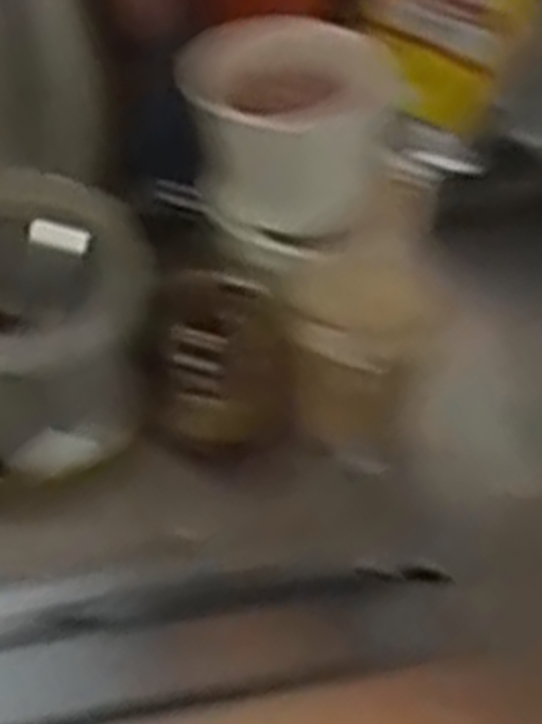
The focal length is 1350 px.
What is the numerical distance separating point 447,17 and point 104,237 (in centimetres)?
24.8

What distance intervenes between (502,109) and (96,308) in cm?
28.2

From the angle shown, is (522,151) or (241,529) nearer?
(241,529)

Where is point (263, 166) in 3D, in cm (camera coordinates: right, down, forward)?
(-0.4, -10.3, 71.0)

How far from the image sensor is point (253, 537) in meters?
0.73

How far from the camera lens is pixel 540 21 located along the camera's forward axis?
754 mm

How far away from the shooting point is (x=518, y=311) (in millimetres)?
893

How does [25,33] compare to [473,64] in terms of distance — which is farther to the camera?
[473,64]

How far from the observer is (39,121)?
2.314 ft

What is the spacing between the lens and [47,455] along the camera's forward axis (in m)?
0.66

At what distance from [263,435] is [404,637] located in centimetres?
12.1

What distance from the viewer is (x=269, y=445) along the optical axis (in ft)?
2.31

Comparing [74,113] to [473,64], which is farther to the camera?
[473,64]

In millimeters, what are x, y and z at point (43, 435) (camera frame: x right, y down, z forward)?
(-108, 35, 646)

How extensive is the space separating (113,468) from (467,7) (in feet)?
1.07

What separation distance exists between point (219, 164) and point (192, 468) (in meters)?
0.16

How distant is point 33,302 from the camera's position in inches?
27.80

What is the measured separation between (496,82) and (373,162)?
0.299 ft

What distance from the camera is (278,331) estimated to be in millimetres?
677

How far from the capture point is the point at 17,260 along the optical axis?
0.70m

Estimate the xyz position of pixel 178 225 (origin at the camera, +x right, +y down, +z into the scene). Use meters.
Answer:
(-0.050, -0.073, 0.720)
